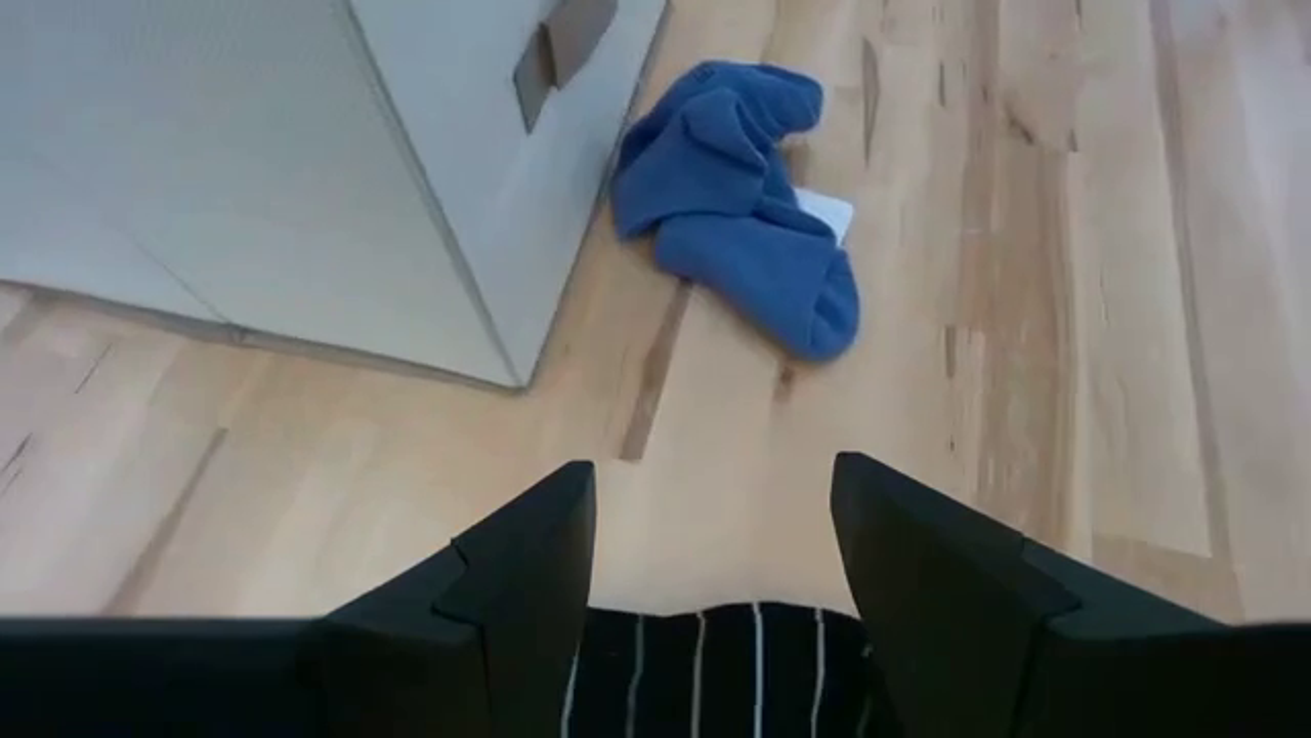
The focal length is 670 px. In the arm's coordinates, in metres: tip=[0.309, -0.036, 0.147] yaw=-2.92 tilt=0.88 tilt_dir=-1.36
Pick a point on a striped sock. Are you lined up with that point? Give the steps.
Striped sock: at (715, 657)
Where the gripper would land if lowered straight down: (683, 639)
Gap right in the picture ≈ 0.011 m
Gap up in the picture ≈ -0.006 m
Picture right, in the arm's axes = (cos(yaw), sin(yaw)) = (cos(-2.92), sin(-2.92)) = (-0.976, -0.220)
Picture up, in the arm's axes = (-sin(yaw), cos(yaw)) = (0.220, -0.976)
Move = gap right · picture right + gap up · picture up = 0.011 · (-0.976, -0.220) + (-0.006) · (0.220, -0.976) = (-0.012, 0.003) m
Target = tip + move = (0.309, -0.036) + (-0.012, 0.003) = (0.297, -0.033) m
Length of the move = √((-0.012)² + 0.003²) = 0.012 m
Lined up (within 0.02 m)? 0.012 < 0.02, so yes
